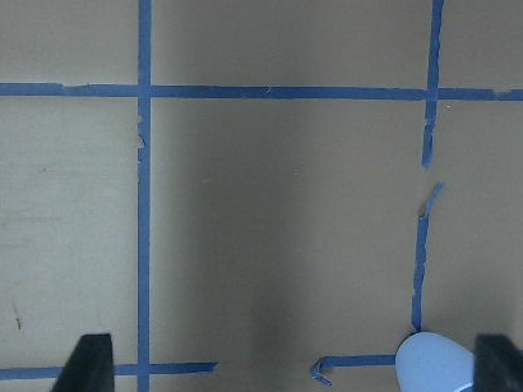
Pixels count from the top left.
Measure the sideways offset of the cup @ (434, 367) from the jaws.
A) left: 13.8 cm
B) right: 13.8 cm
B
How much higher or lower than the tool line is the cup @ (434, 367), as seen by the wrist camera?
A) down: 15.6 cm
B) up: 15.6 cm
A
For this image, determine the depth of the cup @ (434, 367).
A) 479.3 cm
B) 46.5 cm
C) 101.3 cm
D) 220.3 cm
B
